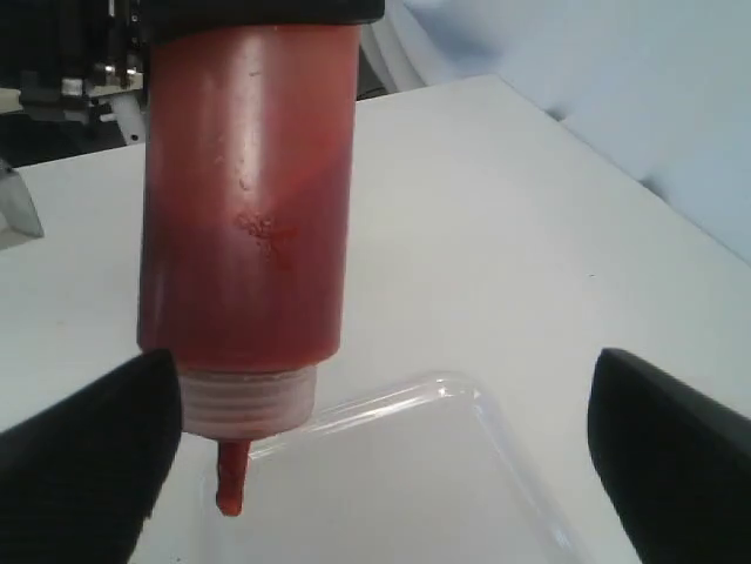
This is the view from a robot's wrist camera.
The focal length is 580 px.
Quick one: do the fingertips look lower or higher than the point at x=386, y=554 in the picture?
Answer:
higher
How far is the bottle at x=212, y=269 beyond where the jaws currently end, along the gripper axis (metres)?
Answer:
0.04 m
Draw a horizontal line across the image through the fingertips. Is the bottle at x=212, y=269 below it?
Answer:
no
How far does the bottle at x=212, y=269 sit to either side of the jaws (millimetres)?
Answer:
left: 44 mm
